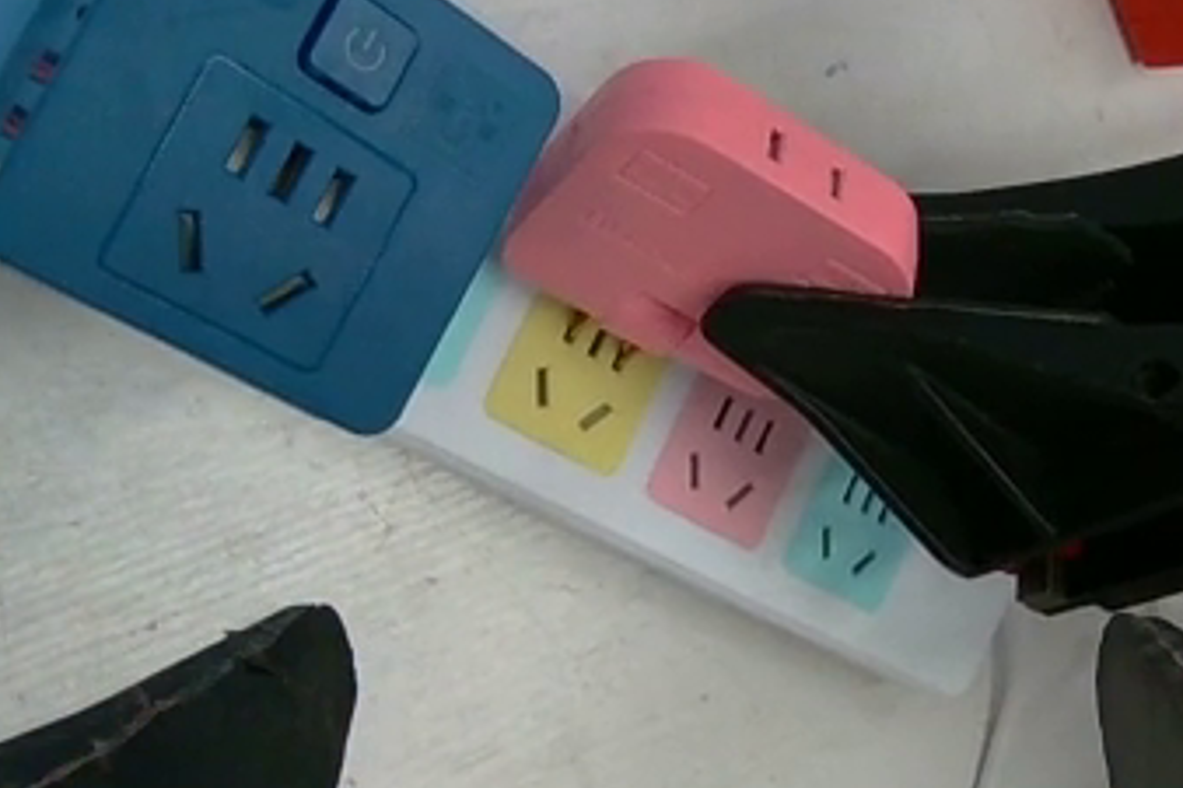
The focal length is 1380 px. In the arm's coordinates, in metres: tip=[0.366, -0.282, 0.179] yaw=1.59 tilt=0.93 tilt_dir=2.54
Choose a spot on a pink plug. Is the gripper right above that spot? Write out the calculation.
Pink plug: pixel (680, 194)
Spot straight below the gripper: (258, 467)
Gap right in the image ≈ 0.047 m
Gap up in the image ≈ 0.051 m
Image right, in the arm's axes = (cos(yaw), sin(yaw)) = (cos(1.59), sin(1.59)) = (-0.019, 1.000)
Image up, in the arm's axes = (-sin(yaw), cos(yaw)) = (-1.000, -0.019)
Move = gap right × image right + gap up × image up = 0.047 × (-0.019, 1.000) + 0.051 × (-1.000, -0.019) = (-0.052, 0.046) m
New position = tip + move = (0.366, -0.282) + (-0.052, 0.046) = (0.314, -0.236) m
Length of the move = √((-0.052)² + 0.046²) = 0.069 m
Lined up (within 0.02 m)? 0.069 ≥ 0.02, so no
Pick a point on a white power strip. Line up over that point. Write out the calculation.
White power strip: pixel (712, 492)
Spot straight below the gripper: (258, 467)
Gap right in the image ≈ 0.088 m
Gap up in the image ≈ -0.010 m
Image right, in the arm's axes = (cos(yaw), sin(yaw)) = (cos(1.59), sin(1.59)) = (-0.019, 1.000)
Image up, in the arm's axes = (-sin(yaw), cos(yaw)) = (-1.000, -0.019)
Move = gap right × image right + gap up × image up = 0.088 × (-0.019, 1.000) + (-0.010) × (-1.000, -0.019) = (0.008, 0.088) m
New position = tip + move = (0.366, -0.282) + (0.008, 0.088) = (0.374, -0.194) m
Length of the move = √(0.008² + 0.088²) = 0.088 m
Already lined up (within 0.02 m)? 0.088 ≥ 0.02, so no
